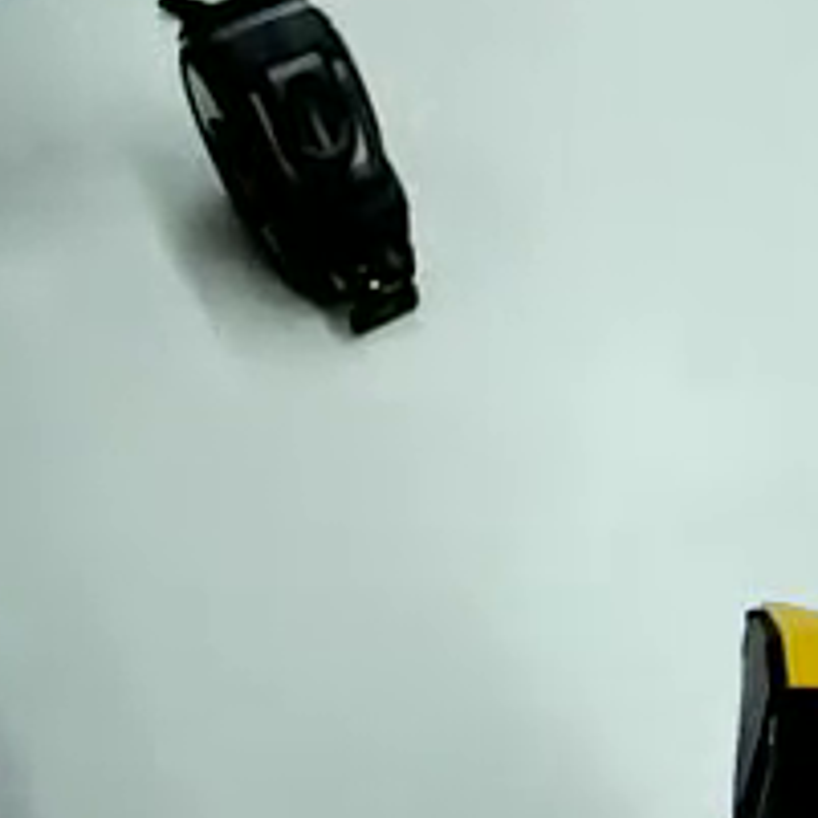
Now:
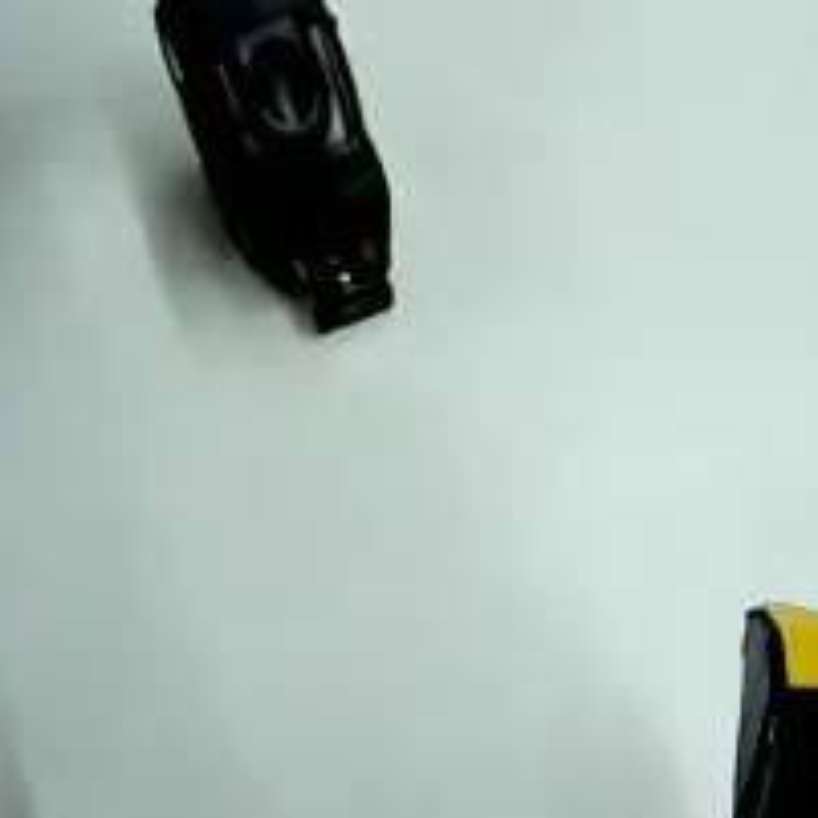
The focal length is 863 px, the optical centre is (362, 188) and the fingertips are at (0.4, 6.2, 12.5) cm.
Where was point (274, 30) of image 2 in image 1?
[302, 65]
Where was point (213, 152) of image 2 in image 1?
[245, 180]
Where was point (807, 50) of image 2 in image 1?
[765, 55]
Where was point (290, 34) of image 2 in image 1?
[318, 68]
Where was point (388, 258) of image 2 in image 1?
[412, 263]
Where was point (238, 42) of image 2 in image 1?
[270, 78]
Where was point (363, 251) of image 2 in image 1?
[388, 259]
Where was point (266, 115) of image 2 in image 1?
[303, 143]
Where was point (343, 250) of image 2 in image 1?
[371, 259]
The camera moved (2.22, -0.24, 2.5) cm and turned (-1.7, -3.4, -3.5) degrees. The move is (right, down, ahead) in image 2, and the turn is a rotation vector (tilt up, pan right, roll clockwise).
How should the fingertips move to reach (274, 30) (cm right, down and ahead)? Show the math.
In image 1: (302, 65)
Lens distortion: small
With the camera's turn undone = (302, 65) rotated by (1.7, 3.4, 3.5) degrees = (362, 37)
Disparity in x = 362 - 274 = 88 px
Pixels from centre = 362 - 362 = 0 px
Depth = (focal length * move right - pixels from centre * move ahead) / disparity = (863 * 2.22 - 0 * 2.5) / 88 = (1915.86 - 0) / 88 = 1915.86 / 88 = 21.8 cm
Right of the camera = (x - centre x) * depth / focal length = (274 - 362) * 21.8 / 863 = -2.2 cm
Down from the camera = (y - centre y) * depth / focal length = (30 - 188) * 21.8 / 863 = -4.0 cm
Offset = (right, down, depth) - fingertips = (-2.2, -4.0, 21.8) - (0.4, 6.2, 12.5) = (-2.6, -10.2, 9.3) cm
Between the fingers? no
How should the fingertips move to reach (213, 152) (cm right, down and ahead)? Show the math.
In image 1: (245, 180)
Lens distortion: small
With the camera's turn undone = (245, 180) rotated by (1.7, 3.4, 3.5) degrees = (298, 149)
Disparity in x = 298 - 213 = 85 px
Pixels from centre = 298 - 362 = -64 px
Depth = (focal length * move right - pixels from centre * move ahead) / disparity = (863 * 2.22 - (-64) * 2.5) / 85 = (1915.86 - (-160)) / 85 = 2075.86 / 85 = 24.4 cm
Right of the camera = (x - centre x) * depth / focal length = (213 - 362) * 24.4 / 863 = -4.2 cm
Down from the camera = (y - centre y) * depth / focal length = (152 - 188) * 24.4 / 863 = -1.0 cm
Offset = (right, down, depth) - fingertips = (-4.2, -1.0, 24.4) - (0.4, 6.2, 12.5) = (-4.6, -7.2, 11.9) cm
Between the fingers? no
